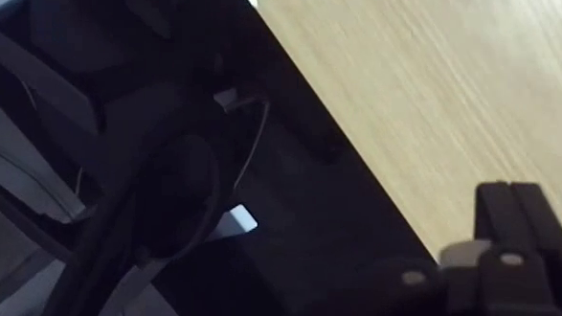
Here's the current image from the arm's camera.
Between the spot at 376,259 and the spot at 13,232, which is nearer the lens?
The spot at 376,259.
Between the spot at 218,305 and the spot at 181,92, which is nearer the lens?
The spot at 181,92.
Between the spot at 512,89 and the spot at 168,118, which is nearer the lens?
The spot at 512,89.
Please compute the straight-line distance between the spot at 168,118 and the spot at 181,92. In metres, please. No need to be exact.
~0.1 m.
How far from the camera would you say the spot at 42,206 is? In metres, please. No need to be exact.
~2.8 m.
